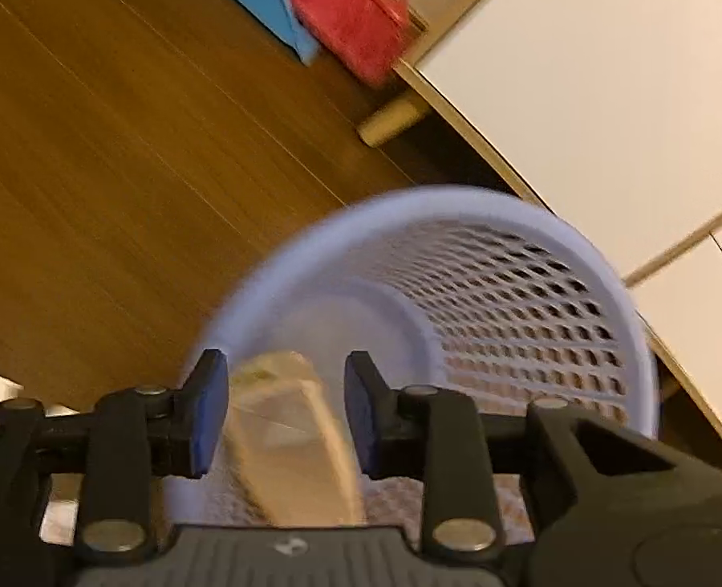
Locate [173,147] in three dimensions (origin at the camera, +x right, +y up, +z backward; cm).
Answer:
(-17.5, 13.6, -53.4)

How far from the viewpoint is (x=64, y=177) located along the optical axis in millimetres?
438

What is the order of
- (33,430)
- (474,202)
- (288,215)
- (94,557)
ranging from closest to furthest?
(94,557) < (33,430) < (474,202) < (288,215)

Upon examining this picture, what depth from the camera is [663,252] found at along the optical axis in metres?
0.68

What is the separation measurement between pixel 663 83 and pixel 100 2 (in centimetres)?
61.8

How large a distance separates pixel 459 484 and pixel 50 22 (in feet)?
1.99

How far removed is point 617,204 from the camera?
0.66m

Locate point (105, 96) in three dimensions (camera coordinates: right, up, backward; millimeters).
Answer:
(-238, 182, -505)

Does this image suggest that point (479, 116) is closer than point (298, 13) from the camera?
Yes

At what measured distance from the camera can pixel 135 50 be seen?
1.837 feet

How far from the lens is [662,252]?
2.216 ft

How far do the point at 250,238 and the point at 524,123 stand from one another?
0.33 m

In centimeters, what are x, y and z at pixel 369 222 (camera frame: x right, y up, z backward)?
(0.3, 2.8, -23.8)

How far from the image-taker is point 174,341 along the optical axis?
0.44 metres

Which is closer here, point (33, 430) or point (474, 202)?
point (33, 430)

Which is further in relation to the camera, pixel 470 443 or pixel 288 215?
pixel 288 215

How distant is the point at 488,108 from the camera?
0.64 meters

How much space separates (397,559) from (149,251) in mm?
442

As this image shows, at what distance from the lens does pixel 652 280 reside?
70.7 centimetres

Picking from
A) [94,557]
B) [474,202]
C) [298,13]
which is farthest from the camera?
[298,13]

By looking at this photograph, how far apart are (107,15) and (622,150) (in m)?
0.59

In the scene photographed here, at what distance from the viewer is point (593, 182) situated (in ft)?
2.14

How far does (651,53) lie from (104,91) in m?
0.55
